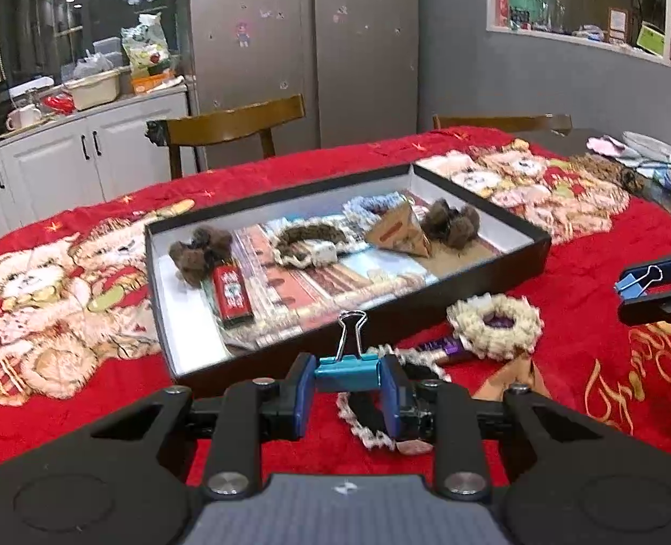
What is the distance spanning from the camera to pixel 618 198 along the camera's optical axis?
47.7 cm

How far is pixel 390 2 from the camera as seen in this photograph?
4.338ft

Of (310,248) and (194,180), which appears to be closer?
(310,248)

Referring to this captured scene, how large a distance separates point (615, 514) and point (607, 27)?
1.401m

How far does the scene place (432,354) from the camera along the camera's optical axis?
25.7 cm

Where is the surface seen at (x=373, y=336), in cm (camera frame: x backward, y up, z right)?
(-26.2, -4.2, 2.5)

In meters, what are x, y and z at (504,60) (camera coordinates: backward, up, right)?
(-1.201, 0.762, 0.599)

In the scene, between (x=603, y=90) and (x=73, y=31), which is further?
(x=73, y=31)

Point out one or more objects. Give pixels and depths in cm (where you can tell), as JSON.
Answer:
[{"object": "teal metal binder clip", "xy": [347, 370], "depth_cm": 13.6}, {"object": "blue clip", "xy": [632, 286], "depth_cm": 20.7}, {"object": "black cardboard box", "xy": [349, 319]}]

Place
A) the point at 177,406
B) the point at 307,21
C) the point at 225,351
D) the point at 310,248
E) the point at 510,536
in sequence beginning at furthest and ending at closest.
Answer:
the point at 307,21 > the point at 310,248 > the point at 225,351 > the point at 177,406 > the point at 510,536

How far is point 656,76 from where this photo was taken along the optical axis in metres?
0.717

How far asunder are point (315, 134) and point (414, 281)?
1302 millimetres

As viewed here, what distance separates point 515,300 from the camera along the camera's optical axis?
0.939 ft

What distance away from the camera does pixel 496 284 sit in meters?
0.305

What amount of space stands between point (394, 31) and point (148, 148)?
114.0cm

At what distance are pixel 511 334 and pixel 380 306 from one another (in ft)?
0.306

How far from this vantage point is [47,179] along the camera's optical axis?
4.548 ft

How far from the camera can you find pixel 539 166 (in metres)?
0.578
